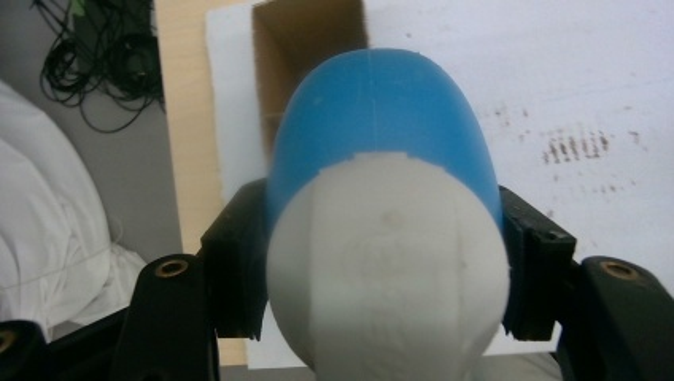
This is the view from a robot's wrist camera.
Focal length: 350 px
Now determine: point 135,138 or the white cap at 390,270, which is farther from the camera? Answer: point 135,138
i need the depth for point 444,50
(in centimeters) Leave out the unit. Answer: 43.3
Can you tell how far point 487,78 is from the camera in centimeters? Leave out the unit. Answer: 42.4
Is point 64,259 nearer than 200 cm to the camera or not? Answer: yep
